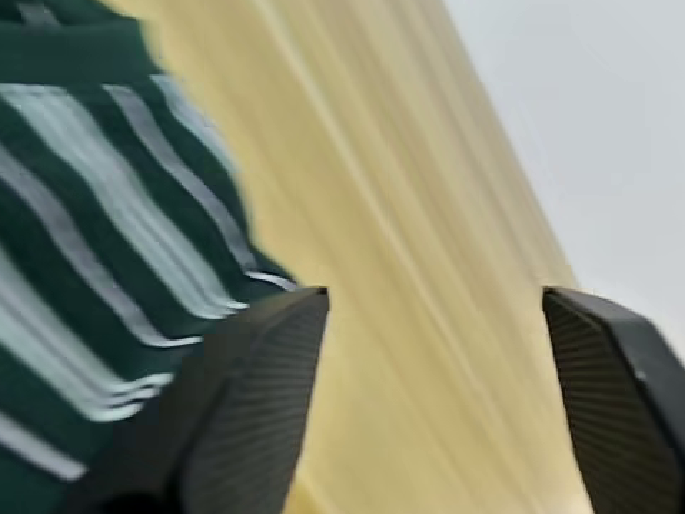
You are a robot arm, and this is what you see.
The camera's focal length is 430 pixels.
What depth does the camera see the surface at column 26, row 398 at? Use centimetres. 13.0cm
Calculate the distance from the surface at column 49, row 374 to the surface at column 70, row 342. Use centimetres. 1.0cm
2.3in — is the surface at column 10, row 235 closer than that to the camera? Nope
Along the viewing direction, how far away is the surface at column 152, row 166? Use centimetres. 17.2cm
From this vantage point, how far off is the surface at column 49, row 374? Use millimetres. 136mm
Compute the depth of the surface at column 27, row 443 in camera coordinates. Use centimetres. 12.6cm
